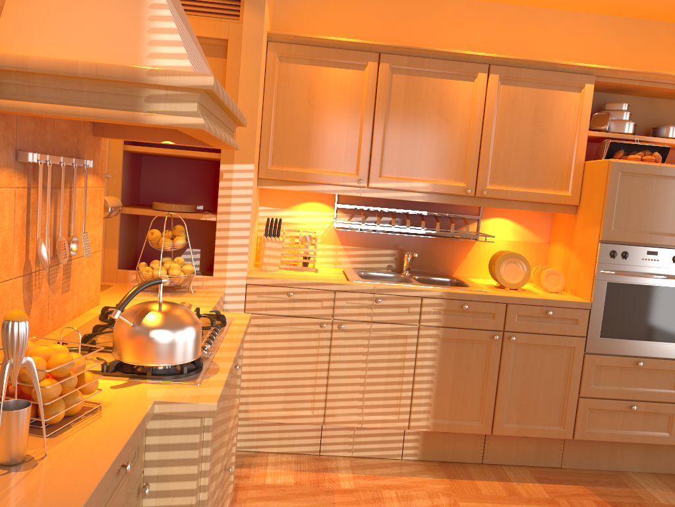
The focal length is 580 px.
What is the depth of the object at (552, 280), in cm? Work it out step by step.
Edges: (552, 267), (552, 292)
Physical span ~ 13.9 cm
Span in pixels = 292 - 267 = 25 px
Depth = focal length * physical span / span in pixels = 580 * 13.9 / 25 = 322.5 cm
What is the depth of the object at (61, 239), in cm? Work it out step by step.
Edges: (61, 159), (67, 262)
Physical span ~ 32.7 cm
Span in pixels = sqrt((67 - 61)**2 + (262 - 159)**2) = 103 px
Depth = focal length * physical span / span in pixels = 580 * 32.7 / 103 = 184.1 cm
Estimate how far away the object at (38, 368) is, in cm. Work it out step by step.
Edges: (19, 373), (46, 373)
Physical span ~ 5.6 cm
Span in pixels = 46 - 19 = 27 px
Depth = focal length * physical span / span in pixels = 580 * 5.6 / 27 = 120.3 cm
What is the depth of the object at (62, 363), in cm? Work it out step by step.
Edges: (47, 365), (73, 365)
Physical span ~ 5.6 cm
Span in pixels = 73 - 47 = 26 px
Depth = focal length * physical span / span in pixels = 580 * 5.6 / 26 = 124.9 cm
